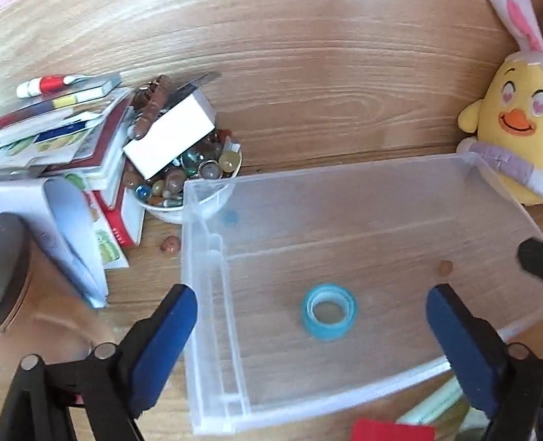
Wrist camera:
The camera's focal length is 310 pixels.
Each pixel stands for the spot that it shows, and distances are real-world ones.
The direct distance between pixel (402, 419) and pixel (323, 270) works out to 14 centimetres.
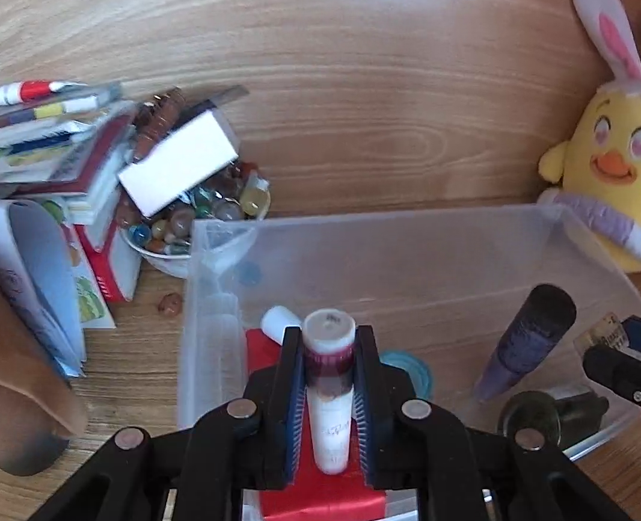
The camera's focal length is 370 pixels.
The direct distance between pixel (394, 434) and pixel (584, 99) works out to 40 centimetres.
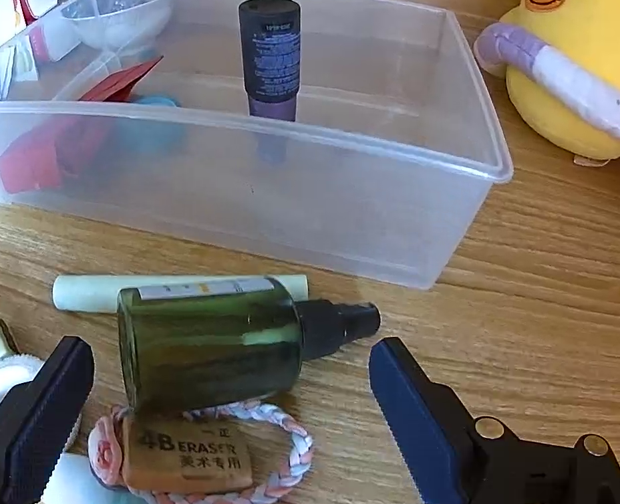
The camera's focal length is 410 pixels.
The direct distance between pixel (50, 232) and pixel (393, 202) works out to 17 centimetres.
